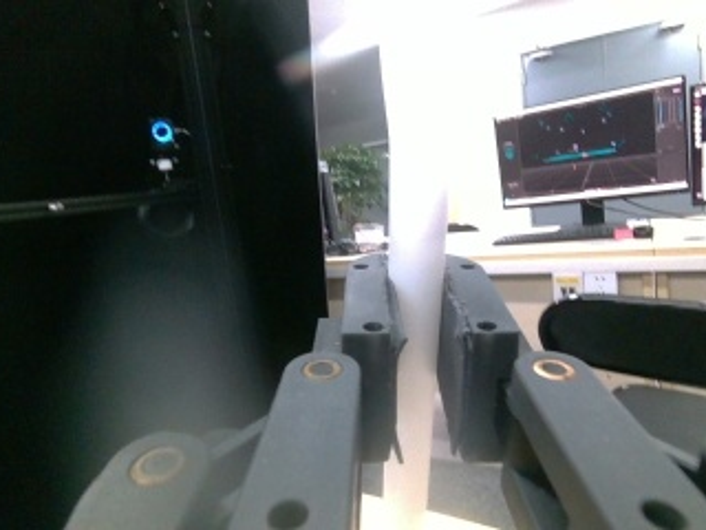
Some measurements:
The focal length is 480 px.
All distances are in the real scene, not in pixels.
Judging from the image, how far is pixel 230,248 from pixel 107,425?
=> 66.4 cm
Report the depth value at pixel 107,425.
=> 146.9 cm
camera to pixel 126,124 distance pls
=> 153.0 cm
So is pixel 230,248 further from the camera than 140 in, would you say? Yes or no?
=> no
